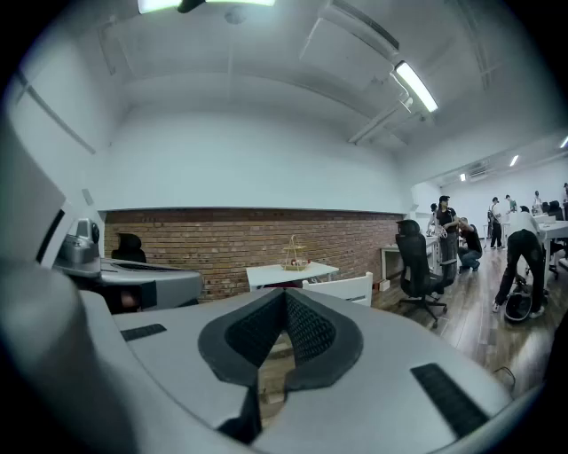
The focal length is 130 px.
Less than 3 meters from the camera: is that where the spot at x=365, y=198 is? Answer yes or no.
Yes.

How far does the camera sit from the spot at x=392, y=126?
1.93 meters.

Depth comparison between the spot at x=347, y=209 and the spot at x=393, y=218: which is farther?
The spot at x=393, y=218.

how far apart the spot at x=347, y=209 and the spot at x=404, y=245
0.91 meters.

